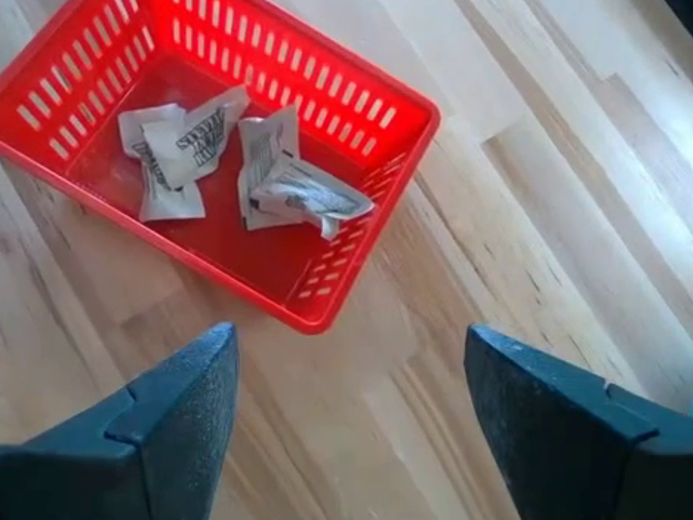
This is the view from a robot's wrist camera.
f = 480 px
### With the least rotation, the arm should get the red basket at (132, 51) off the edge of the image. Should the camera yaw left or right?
Right.

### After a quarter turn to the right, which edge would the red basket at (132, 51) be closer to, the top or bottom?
Top.

